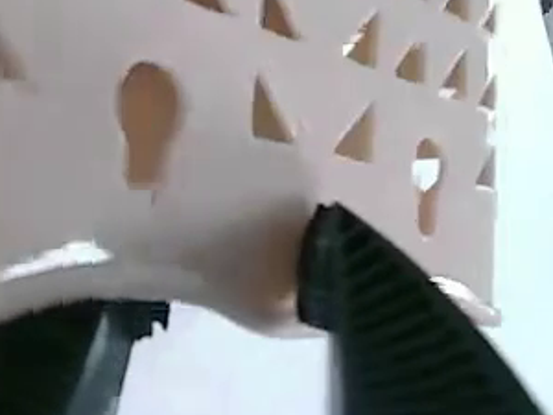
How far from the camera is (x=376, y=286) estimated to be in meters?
0.12

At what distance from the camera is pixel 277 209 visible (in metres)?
0.13

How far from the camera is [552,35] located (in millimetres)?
1785

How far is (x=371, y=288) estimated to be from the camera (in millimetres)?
115

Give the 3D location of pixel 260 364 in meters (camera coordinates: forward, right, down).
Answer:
(0.231, -0.004, 0.042)

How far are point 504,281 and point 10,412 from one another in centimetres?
27.7

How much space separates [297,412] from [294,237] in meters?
0.12

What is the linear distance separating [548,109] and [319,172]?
0.860 ft

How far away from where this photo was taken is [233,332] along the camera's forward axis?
223 mm

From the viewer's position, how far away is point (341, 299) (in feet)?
0.37

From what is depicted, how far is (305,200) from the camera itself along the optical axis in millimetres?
137

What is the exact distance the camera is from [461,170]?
179 mm

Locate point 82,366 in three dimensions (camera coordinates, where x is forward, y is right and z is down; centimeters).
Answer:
(9.8, -2.3, 1.8)

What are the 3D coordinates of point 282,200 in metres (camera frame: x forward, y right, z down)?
(0.133, 0.001, -0.001)

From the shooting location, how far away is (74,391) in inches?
3.71
